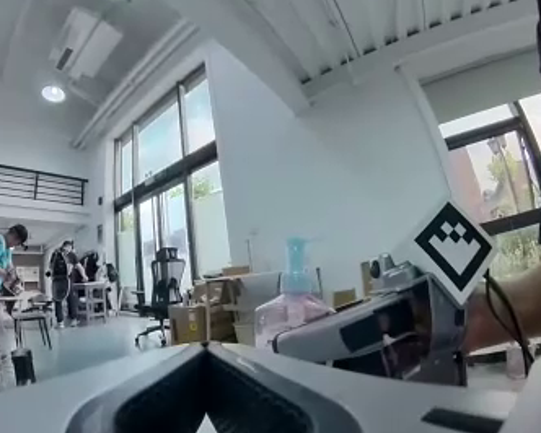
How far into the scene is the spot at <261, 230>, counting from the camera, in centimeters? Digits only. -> 276.1
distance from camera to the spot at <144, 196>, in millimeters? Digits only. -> 4280
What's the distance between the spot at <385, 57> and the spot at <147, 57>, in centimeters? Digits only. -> 381.9
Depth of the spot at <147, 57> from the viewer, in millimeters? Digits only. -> 3641
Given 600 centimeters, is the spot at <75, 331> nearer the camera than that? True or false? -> True
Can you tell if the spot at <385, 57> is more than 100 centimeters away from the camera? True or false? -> True
